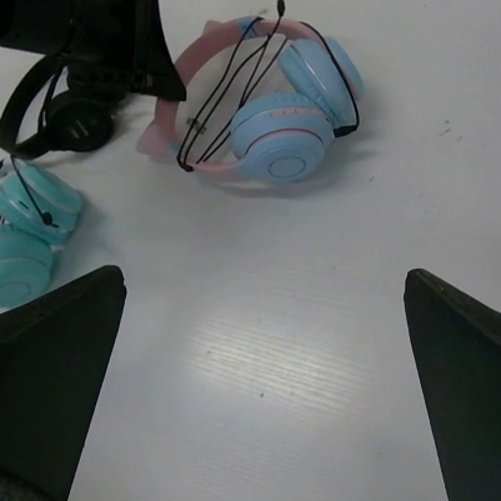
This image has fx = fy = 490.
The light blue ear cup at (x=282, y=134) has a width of 8.7 cm.
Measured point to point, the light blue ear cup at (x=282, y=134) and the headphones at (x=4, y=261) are 27.6 cm apart.
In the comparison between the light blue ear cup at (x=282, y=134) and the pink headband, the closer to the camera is the light blue ear cup.
